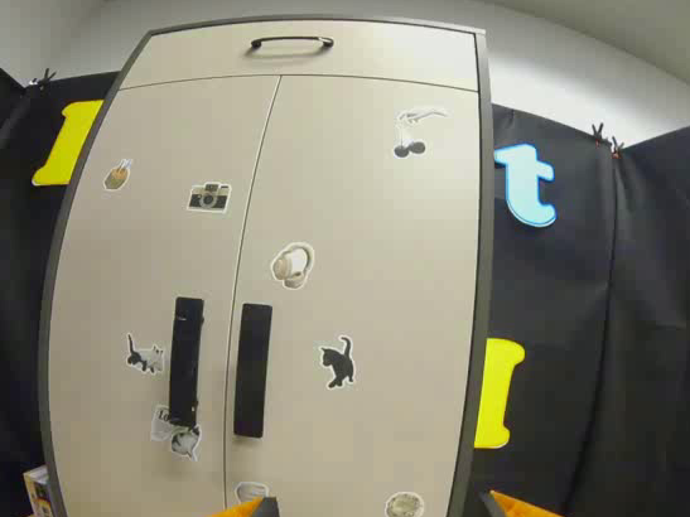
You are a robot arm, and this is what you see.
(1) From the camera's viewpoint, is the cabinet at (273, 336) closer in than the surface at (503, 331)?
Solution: Yes
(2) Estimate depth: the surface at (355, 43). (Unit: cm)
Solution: 50cm
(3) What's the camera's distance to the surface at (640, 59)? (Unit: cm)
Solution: 141cm
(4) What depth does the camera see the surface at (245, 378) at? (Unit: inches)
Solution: 15in
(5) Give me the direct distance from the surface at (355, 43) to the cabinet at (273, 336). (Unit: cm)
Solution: 46cm
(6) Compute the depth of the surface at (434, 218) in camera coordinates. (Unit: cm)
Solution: 43cm
